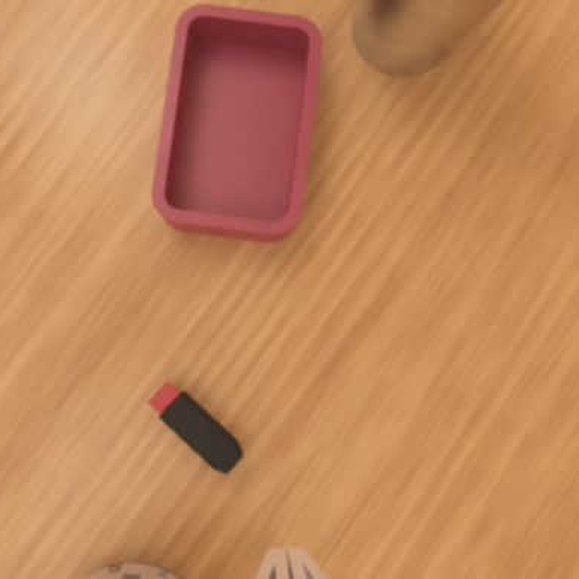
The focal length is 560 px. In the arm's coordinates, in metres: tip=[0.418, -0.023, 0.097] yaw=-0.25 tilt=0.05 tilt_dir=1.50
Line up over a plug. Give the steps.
Plug: pixel (196, 428)
Where the gripper would land: (267, 458)
Offset right in the image ≈ -0.031 m
Offset up in the image ≈ 0.017 m
Image right, in the arm's axes = (cos(yaw), sin(yaw)) = (cos(-0.25), sin(-0.25)) = (0.969, -0.247)
Image up, in the arm's axes = (-sin(yaw), cos(yaw)) = (0.247, 0.969)
Move = offset right * image right + offset up * image up = -0.031 * (0.969, -0.247) + 0.017 * (0.247, 0.969) = (-0.026, 0.024) m
Goal = tip + move = (0.418, -0.023) + (-0.026, 0.024) = (0.392, 0.001) m
Length of the move = sqrt((-0.026)^2 + 0.024^2) = 0.035 m
Lined up before the move (within 0.02 m)? 0.035 >= 0.02, so no
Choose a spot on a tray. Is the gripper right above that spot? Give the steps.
Tray: pixel (237, 122)
Where the gripper would land: (267, 458)
Offset right in the image ≈ -0.010 m
Offset up in the image ≈ 0.158 m
Image right, in the arm's axes = (cos(yaw), sin(yaw)) = (cos(-0.25), sin(-0.25)) = (0.969, -0.247)
Image up, in the arm's axes = (-sin(yaw), cos(yaw)) = (0.247, 0.969)
Move = offset right * image right + offset up * image up = -0.010 * (0.969, -0.247) + 0.158 * (0.247, 0.969) = (0.029, 0.156) m
Goal = tip + move = (0.418, -0.023) + (0.029, 0.156) = (0.447, 0.133) m
Length of the move = sqrt(0.029^2 + 0.156^2) = 0.159 m
Lined up (within 0.02 m)? 0.159 >= 0.02, so no
